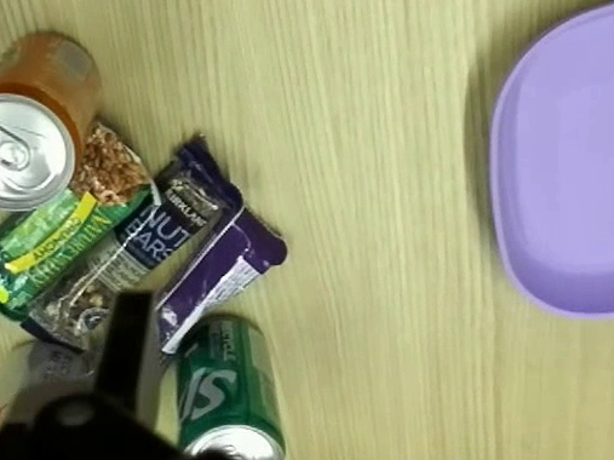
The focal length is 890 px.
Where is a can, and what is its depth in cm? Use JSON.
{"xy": [228, 408], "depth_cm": 44.6}
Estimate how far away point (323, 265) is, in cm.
51.8
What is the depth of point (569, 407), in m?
0.56
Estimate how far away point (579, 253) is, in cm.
51.3
